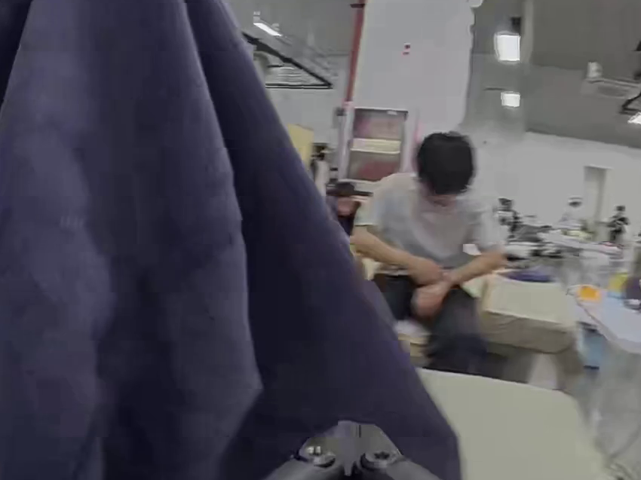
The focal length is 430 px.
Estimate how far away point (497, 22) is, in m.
8.509
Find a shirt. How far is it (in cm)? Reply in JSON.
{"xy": [433, 230], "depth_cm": 161.0}
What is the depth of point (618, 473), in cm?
139.8
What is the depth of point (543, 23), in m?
8.019
